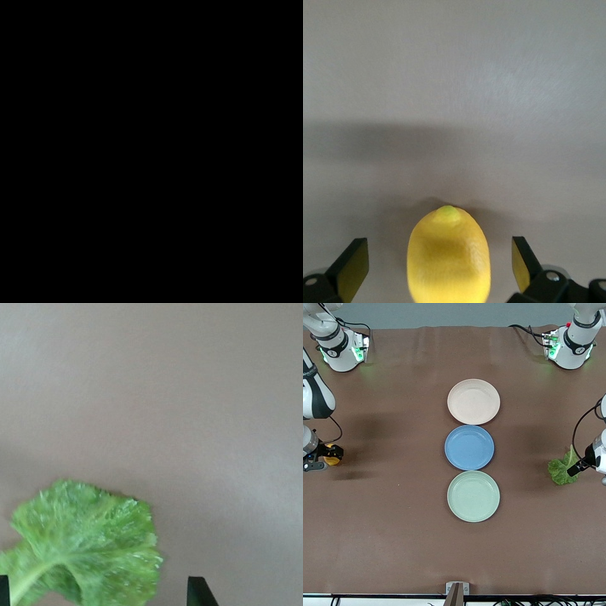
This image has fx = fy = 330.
Q: How far apart are the fingertips and the lettuce at <86, 555>?
A: 109 millimetres.
